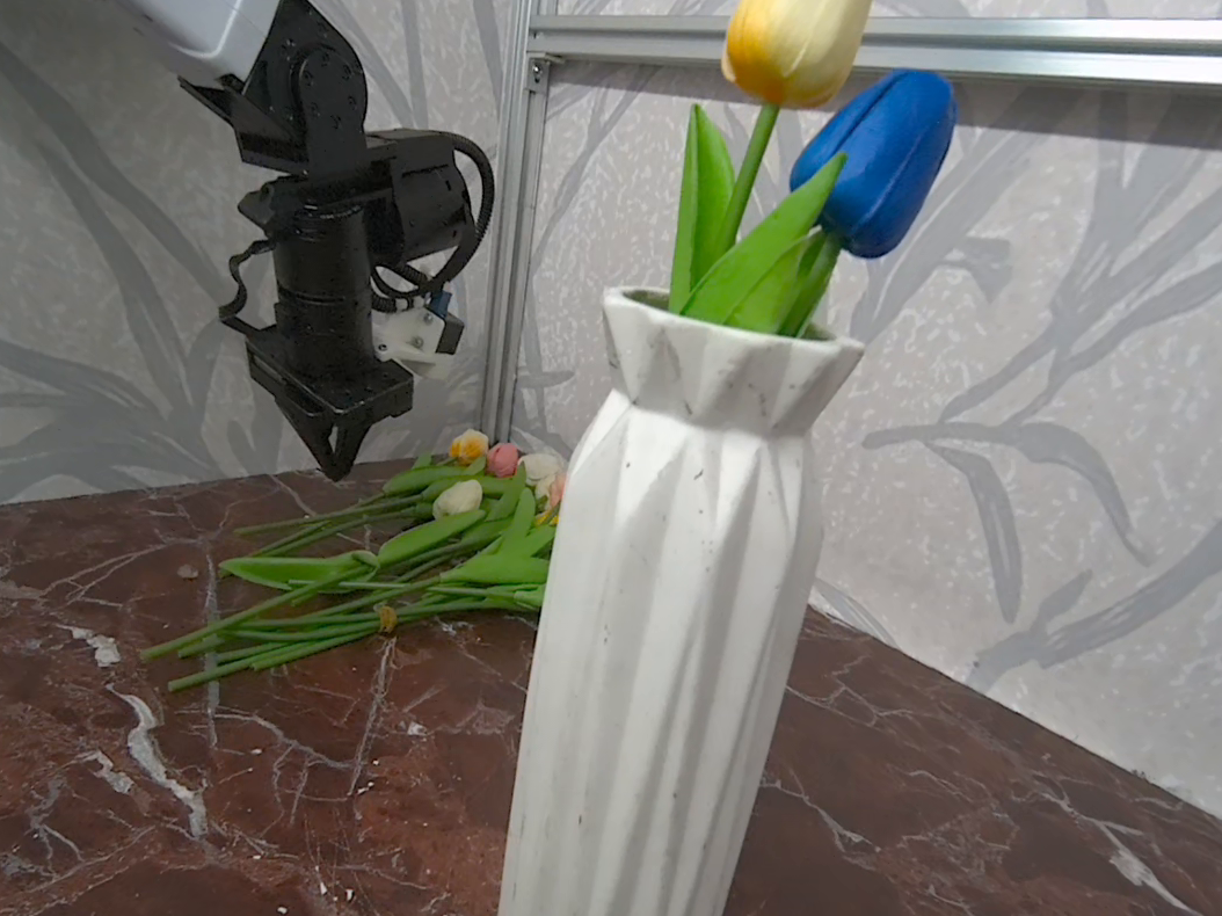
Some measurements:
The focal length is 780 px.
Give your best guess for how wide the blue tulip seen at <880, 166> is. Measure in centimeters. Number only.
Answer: 3.0
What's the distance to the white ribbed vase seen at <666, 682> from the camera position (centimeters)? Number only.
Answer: 21.5
